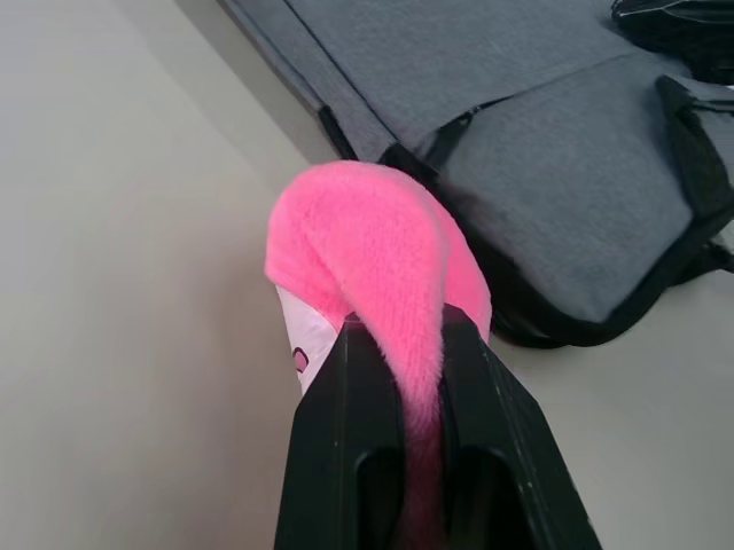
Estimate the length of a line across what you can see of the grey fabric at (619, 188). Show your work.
Physical span ≈ 8.4 cm
Opposite edges: (519, 95), (675, 240)
Apparent span = √((675 - 519)² + (240 - 95)²) = 213 px
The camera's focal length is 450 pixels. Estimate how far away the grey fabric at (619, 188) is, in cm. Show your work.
Depth = focal length · physical span / apparent span = 450 · 8.4 / 213 = 17.7 cm
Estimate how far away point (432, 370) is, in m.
0.065
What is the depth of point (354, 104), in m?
0.166
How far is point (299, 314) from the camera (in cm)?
10.2
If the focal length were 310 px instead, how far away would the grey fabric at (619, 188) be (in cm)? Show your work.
Depth = focal length · physical span / apparent span = 310 · 8.4 / 213 = 12.2 cm
